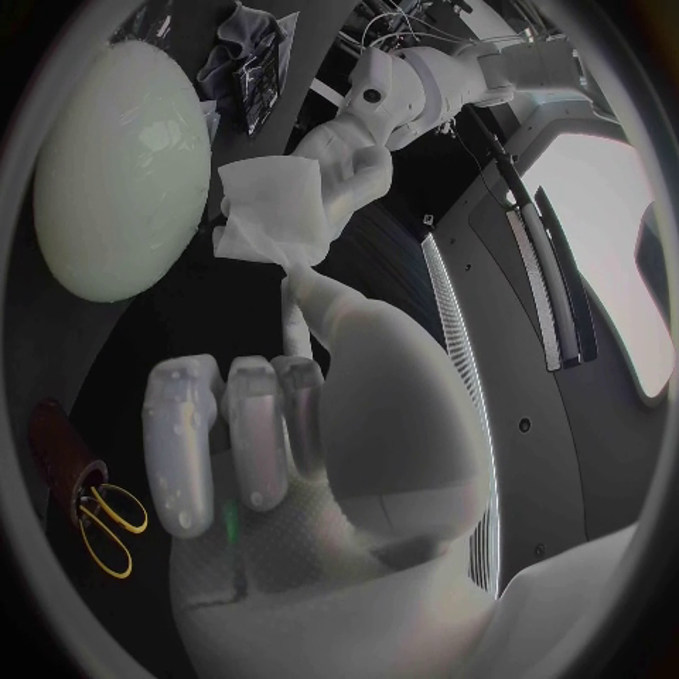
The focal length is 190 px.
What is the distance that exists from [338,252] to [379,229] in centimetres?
93.2

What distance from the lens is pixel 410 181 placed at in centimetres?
231.5

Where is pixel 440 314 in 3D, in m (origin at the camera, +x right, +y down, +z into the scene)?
(1.181, -0.221, 1.918)

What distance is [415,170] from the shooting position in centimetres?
222.1

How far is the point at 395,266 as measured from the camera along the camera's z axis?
5.483 feet

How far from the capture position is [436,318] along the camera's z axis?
1.792 meters

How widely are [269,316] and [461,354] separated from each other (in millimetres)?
1642

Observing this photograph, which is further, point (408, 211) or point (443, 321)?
point (408, 211)

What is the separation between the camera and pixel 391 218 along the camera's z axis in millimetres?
2348

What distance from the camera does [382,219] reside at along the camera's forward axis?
82.00 inches

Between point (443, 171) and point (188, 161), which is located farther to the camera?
point (443, 171)

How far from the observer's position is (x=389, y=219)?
227.4 centimetres

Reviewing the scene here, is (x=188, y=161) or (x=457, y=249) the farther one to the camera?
(x=457, y=249)

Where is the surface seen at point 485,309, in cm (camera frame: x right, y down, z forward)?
(141.9, -22.9, 144.3)

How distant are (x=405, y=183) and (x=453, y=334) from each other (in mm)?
1922

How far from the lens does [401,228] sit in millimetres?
2434

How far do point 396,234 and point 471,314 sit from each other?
3.900ft
